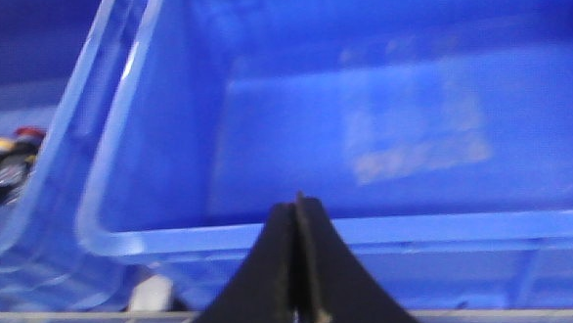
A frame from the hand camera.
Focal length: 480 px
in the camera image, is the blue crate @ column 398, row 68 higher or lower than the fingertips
higher
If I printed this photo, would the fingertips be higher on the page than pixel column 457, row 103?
no
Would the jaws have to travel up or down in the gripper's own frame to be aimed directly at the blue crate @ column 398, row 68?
down
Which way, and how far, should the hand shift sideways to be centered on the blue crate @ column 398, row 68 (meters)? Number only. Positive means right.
0.119
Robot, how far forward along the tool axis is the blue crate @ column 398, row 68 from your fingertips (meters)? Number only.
0.405
